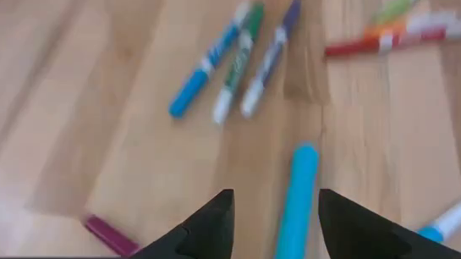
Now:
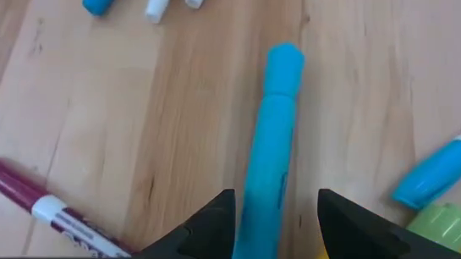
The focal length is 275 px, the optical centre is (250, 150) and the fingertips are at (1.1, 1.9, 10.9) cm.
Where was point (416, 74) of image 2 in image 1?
[404, 174]
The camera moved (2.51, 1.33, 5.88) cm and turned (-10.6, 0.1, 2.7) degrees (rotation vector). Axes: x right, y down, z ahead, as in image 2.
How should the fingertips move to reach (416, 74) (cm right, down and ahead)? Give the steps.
Same point in image 1: (404, 174)
Lens distortion: small
Corrected for the turn = (404, 174) rotated by (10.6, -0.1, -2.7) degrees = (404, 116)
Shift in y = 116 - 74 = 42 px
Pixels from centre = 116 - 150 = -34 px
Depth = (focal length · move down - pixels from centre · move ahead) / shift = (275 · 1.33 - (-34) · 5.88) / 42 = (365.75 - (-199.92)) / 42 = 565.67 / 42 = 13.5 cm
Right of the camera = (x - centre x) · depth / focal length = (416 - 250) · 13.5 / 275 = 8.1 cm
Down from the camera = (y - centre y) · depth / focal length = (74 - 150) · 13.5 / 275 = -3.7 cm
Offset = (right, down, depth) - fingertips = (8.1, -3.7, 13.5) - (1.1, 1.9, 10.9) = (7.0, -5.6, 2.6) cm
Would closing now pinch that exact spot? no
